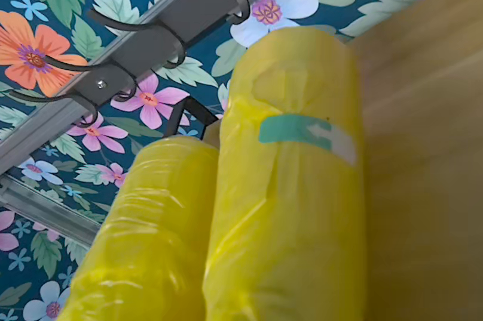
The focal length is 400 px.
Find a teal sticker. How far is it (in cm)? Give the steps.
Position in the image: (291, 127)
Opposite edges: (262, 123), (354, 146)
Apparent size = sqrt((354 - 262)^2 + (146 - 123)^2) = 95 px
Actual size: about 2.6 cm
Distance = focal length * actual size / apparent size = 400 * 2.6 / 95 = 10.9 cm
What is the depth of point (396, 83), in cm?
17.2
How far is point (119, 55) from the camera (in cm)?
34.5
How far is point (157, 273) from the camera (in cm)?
13.8
